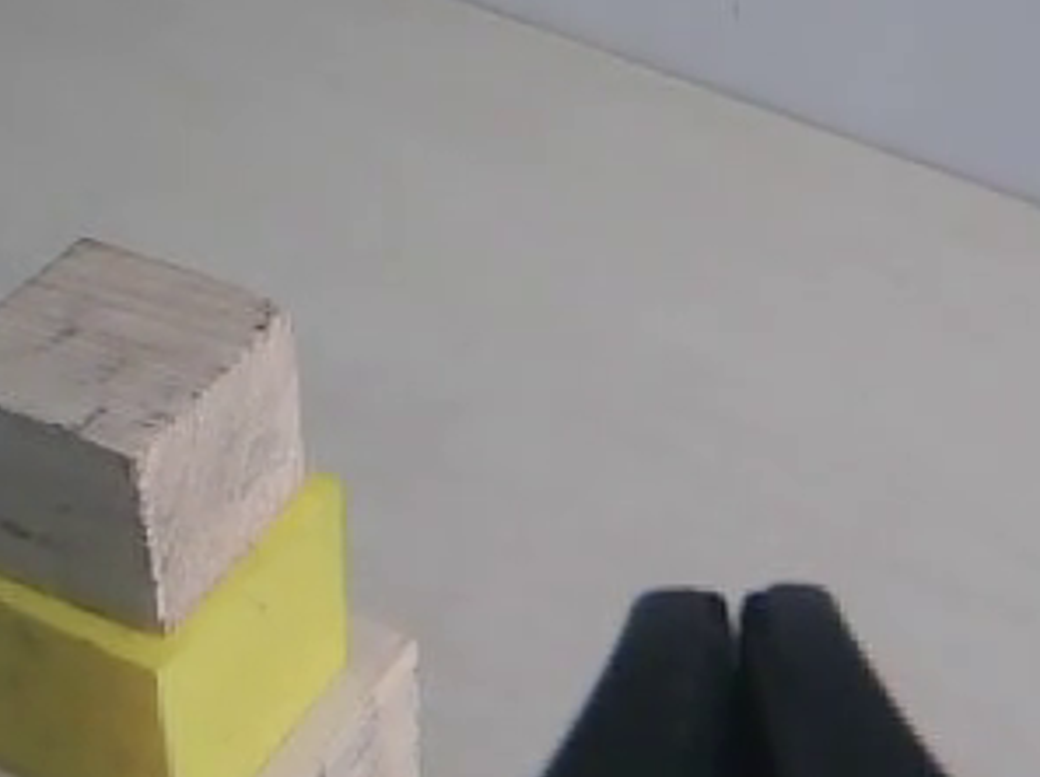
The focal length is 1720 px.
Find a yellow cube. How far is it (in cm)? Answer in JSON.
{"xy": [145, 726], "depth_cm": 34.2}
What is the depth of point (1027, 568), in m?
0.566
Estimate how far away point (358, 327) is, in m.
0.640
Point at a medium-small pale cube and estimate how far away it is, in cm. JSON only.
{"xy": [113, 428], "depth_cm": 31.2}
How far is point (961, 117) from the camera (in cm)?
75.3
